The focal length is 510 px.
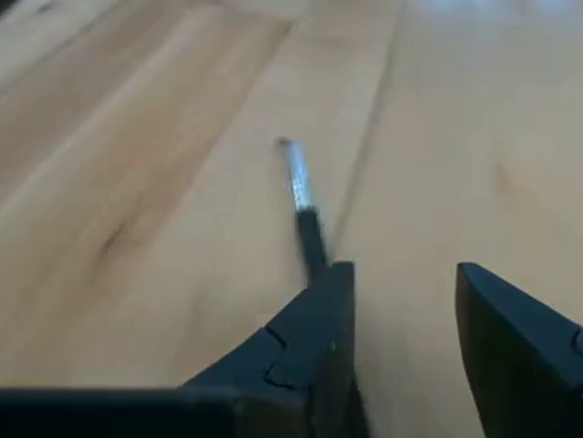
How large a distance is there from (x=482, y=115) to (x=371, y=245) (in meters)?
0.08

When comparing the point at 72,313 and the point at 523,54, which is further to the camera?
the point at 523,54

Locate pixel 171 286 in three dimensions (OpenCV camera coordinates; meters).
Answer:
(-0.028, 0.016, 0.127)

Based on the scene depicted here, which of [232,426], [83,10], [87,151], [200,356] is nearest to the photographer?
[232,426]

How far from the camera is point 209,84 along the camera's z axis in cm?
18.8

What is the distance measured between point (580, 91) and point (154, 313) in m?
0.18

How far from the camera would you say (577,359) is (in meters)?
0.06

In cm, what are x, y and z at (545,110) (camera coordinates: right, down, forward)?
(9.7, -4.1, 18.3)

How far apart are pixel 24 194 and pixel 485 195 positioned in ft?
0.43

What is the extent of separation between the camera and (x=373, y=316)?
0.12 m

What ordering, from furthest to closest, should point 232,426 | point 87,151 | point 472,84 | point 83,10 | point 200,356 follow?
1. point 83,10
2. point 472,84
3. point 87,151
4. point 200,356
5. point 232,426

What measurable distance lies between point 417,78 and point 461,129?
0.04 m

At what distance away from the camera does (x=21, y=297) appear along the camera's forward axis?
0.12m

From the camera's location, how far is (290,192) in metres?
0.15

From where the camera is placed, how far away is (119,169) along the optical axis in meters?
0.16

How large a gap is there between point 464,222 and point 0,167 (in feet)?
0.43

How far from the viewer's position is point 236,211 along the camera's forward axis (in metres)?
0.14

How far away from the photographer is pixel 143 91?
0.18 m

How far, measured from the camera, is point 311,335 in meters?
0.07

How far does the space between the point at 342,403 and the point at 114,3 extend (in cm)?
21.1

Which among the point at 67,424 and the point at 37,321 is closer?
the point at 67,424

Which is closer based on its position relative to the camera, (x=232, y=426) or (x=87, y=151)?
(x=232, y=426)

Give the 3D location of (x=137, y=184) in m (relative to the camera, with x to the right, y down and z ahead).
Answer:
(-0.043, -0.010, 0.151)
